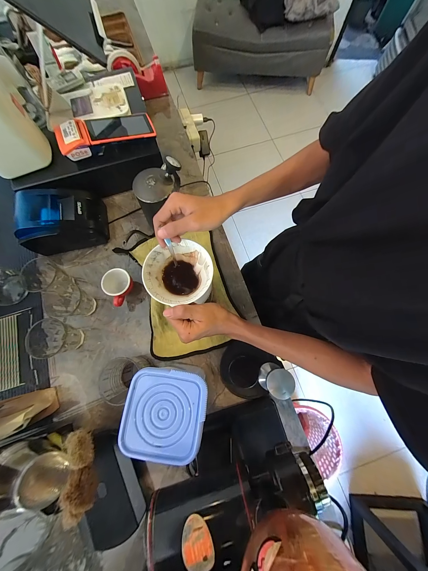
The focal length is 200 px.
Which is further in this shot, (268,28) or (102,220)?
(268,28)

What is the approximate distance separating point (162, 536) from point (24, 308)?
0.526 meters

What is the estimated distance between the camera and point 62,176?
485 mm

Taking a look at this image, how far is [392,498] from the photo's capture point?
1.115 meters

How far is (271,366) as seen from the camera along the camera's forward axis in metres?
0.436

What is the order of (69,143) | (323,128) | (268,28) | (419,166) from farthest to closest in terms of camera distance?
1. (268,28)
2. (69,143)
3. (323,128)
4. (419,166)

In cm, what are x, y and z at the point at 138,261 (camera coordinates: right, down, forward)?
(-19.2, -6.2, 51.6)

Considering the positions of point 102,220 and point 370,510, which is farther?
point 370,510

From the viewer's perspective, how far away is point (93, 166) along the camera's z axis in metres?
0.492

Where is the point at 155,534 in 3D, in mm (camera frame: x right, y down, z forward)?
(-66, 282, 229)

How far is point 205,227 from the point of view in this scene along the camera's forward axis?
30.7 cm

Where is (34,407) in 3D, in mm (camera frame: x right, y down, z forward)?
(-366, 249, 411)

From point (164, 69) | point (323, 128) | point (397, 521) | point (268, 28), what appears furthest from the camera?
point (164, 69)

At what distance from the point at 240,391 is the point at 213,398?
6.4 centimetres

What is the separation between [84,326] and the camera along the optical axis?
20.37 inches

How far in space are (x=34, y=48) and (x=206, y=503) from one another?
101.2cm

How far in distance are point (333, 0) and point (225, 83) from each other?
36.66 inches

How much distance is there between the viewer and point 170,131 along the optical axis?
0.652 m

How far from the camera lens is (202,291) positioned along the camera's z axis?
1.062 feet

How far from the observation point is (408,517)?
1052 millimetres

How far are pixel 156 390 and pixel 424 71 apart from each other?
429mm

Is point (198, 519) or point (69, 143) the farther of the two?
point (69, 143)

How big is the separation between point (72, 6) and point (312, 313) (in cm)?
88.9
